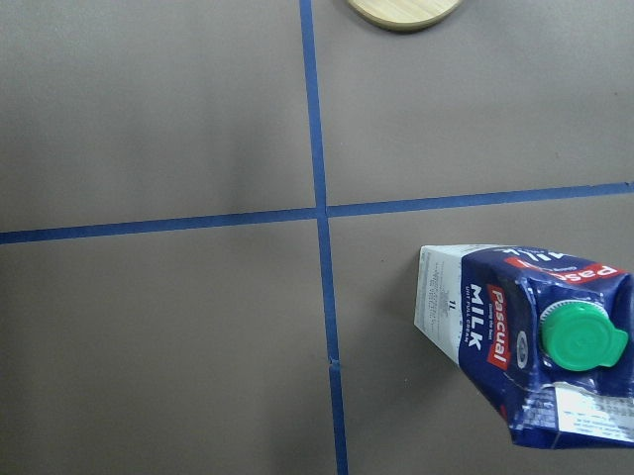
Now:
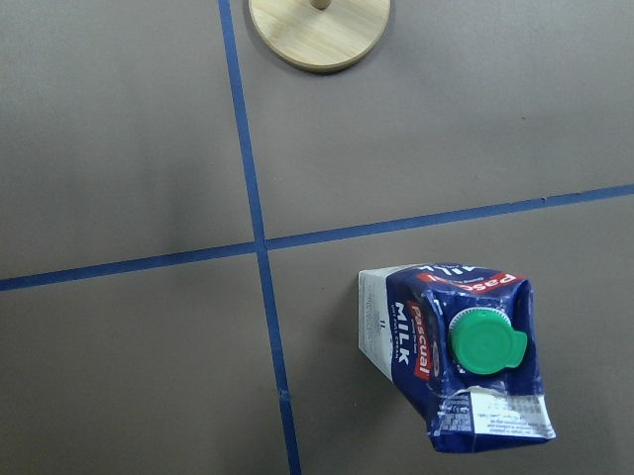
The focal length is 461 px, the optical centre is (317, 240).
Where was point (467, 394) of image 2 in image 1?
[551, 389]
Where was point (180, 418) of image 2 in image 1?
[231, 377]
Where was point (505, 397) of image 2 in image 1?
[594, 396]
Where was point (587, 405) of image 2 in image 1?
out of view
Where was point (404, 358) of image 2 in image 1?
[476, 343]
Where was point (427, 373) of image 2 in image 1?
[504, 362]
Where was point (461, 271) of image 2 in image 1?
[548, 258]
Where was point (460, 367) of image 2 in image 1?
[547, 360]
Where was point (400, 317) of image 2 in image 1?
[475, 300]
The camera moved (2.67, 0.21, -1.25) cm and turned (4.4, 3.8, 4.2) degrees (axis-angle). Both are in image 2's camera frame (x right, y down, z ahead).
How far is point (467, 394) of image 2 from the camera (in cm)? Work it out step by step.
In image 1: (551, 389)
Lens distortion: small
Without the rotation = (551, 389) rotated by (-4.4, -3.8, -4.2) degrees = (531, 407)
Disparity in x = 531 − 467 = 64 px
Pixels from centre = 531 − 317 = 214 px
Depth = (focal length × move right − pixels from centre × move ahead) / disparity = (461 × 2.67 − 214 × (-1.25)) / 64 = (1230.87 − (-267.5)) / 64 = 1498.37 / 64 = 23.4 cm
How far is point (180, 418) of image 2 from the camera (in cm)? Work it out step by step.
In image 1: (231, 377)
Lens distortion: small
Without the rotation = (231, 377) rotated by (-4.4, -3.8, -4.2) degrees = (208, 426)
Disparity in x = 208 − 180 = 28 px
Pixels from centre = 208 − 317 = -109 px
Depth = (focal length × move right − pixels from centre × move ahead) / disparity = (461 × 2.67 − (-109) × (-1.25)) / 28 = (1230.87 − 136.25) / 28 = 1094.62 / 28 = 39.1 cm
